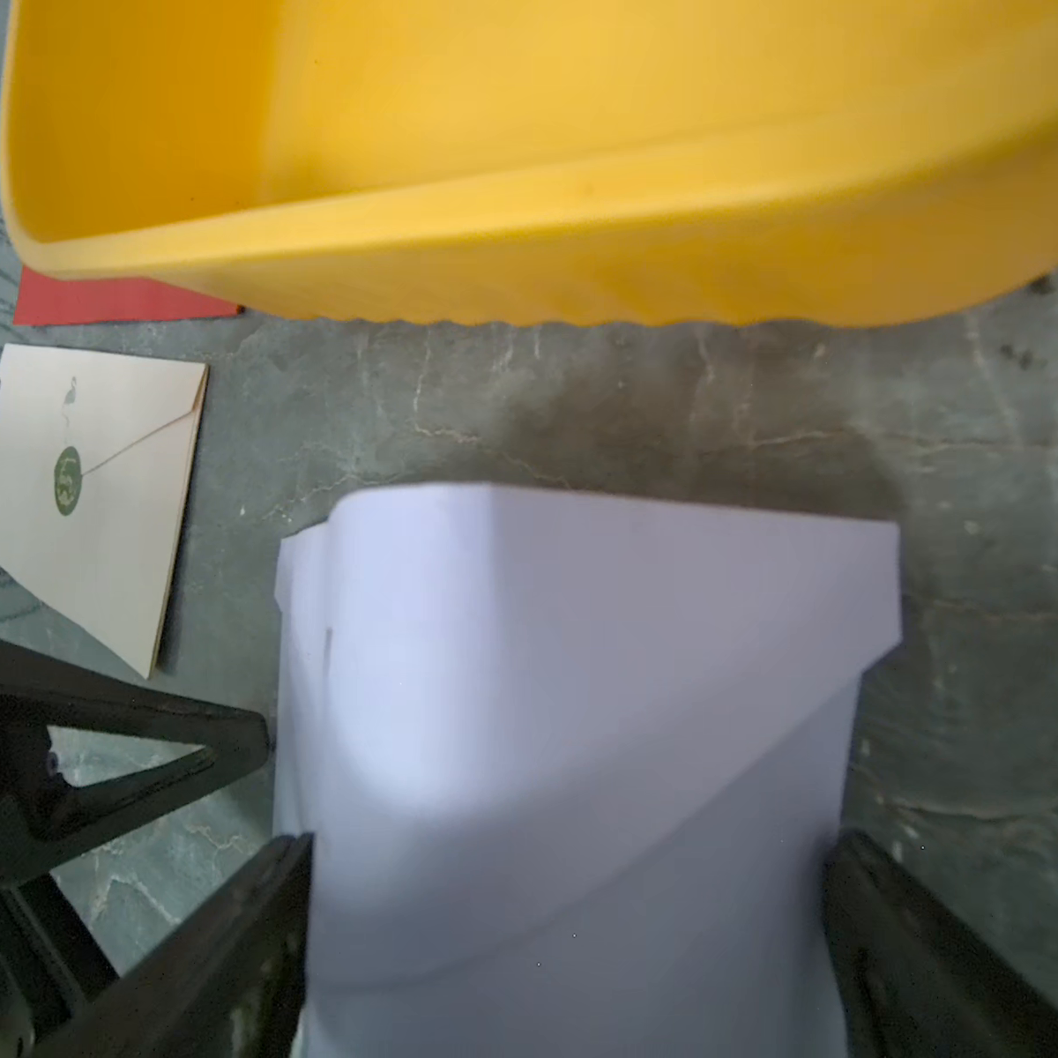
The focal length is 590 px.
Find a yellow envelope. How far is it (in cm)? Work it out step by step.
Pixel: (99, 416)
Endpoints: (66, 616), (105, 353)
Size in pixels = sqrt((105 - 66)**2 + (616 - 353)**2) = 266 px
Real size ~ 11.1 cm
Depth = focal length * real size / size in pixels = 590 * 11.1 / 266 = 24.6 cm
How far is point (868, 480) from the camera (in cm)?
9.9
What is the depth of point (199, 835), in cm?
20.0
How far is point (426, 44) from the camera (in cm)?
16.0
